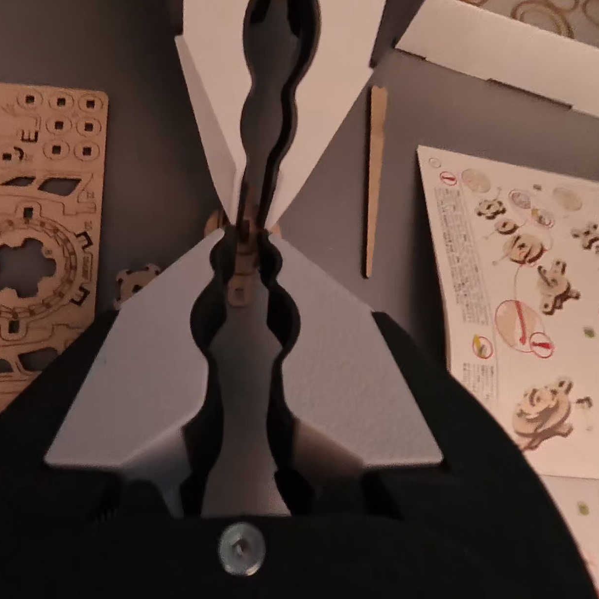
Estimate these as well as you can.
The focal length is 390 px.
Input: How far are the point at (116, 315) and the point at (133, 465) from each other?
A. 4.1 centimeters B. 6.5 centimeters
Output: A
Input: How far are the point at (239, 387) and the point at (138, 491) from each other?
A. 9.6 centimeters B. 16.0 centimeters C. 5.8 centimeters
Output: A
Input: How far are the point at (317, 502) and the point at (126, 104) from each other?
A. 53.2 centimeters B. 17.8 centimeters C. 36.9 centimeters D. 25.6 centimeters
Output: B
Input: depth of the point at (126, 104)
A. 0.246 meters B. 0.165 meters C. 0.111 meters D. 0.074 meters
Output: B
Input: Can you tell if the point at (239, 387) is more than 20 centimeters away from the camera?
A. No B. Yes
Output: A
